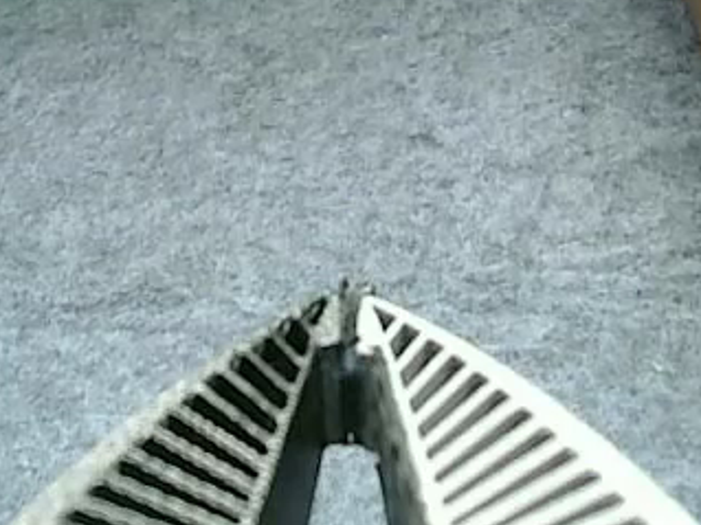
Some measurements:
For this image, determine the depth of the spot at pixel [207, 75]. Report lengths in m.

The camera is 0.292 meters from the spot at pixel [207, 75].

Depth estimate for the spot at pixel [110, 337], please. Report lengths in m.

Roughly 0.248 meters from the viewpoint.

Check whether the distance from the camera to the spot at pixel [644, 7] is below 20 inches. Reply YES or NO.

YES

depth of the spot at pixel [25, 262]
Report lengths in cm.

Estimated at 27.0 centimeters.

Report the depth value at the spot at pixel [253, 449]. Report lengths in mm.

About 107 millimeters.

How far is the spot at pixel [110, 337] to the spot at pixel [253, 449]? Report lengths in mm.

roughly 150 millimeters

